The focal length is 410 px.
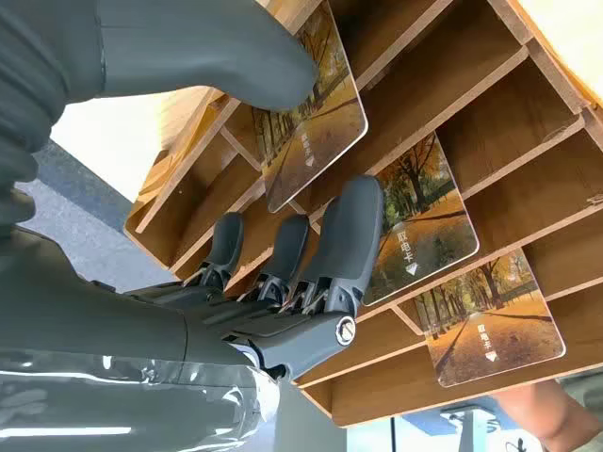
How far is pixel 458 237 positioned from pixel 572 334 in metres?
0.08

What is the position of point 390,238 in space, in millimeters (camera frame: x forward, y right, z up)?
(154, 34, -5)

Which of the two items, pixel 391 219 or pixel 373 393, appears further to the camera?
pixel 373 393

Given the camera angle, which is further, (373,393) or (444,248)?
(373,393)

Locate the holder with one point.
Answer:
[579, 141]

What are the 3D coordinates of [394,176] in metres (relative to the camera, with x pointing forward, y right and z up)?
(0.160, 0.037, 0.020)

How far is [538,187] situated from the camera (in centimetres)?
15.9

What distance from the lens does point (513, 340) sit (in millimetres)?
156

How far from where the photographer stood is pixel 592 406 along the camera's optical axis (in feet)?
2.20

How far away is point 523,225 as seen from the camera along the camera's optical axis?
156 mm

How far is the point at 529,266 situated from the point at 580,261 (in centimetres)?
2.3

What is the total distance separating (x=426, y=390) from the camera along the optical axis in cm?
20.0

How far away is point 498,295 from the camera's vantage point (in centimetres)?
16.2

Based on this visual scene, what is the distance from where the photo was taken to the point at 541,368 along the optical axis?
0.17 m

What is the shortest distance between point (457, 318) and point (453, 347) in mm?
12

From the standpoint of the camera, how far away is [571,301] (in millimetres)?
175
